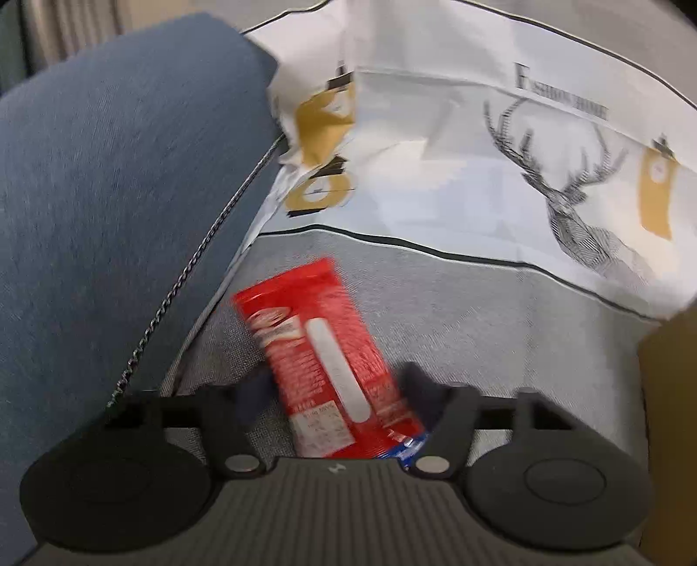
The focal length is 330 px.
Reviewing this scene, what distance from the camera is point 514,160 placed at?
0.281m

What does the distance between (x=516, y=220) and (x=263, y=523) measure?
0.272 meters

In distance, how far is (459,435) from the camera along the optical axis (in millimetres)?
71

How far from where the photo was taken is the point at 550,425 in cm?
7.1

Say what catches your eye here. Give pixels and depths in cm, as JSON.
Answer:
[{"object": "red snack packet", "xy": [318, 357], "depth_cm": 14.5}, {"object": "grey seat cushion", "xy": [479, 327], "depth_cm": 17.7}, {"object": "blue cushion", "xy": [109, 196], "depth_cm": 10.7}]

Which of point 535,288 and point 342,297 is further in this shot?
point 535,288

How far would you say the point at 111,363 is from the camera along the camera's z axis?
11.9 centimetres

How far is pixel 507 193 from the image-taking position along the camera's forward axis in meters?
0.263

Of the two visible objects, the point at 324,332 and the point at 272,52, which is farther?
the point at 272,52

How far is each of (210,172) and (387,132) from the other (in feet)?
0.644

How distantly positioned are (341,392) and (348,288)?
0.239 ft

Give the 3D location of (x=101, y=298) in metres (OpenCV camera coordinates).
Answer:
(-0.101, 0.003, 0.111)

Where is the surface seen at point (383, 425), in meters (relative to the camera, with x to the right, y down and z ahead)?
(0.019, 0.058, 0.131)

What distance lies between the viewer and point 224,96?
16.7 cm

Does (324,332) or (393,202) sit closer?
(324,332)

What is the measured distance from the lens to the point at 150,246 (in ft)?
0.456

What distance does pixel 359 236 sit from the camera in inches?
8.64

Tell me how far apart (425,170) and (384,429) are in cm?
23.7
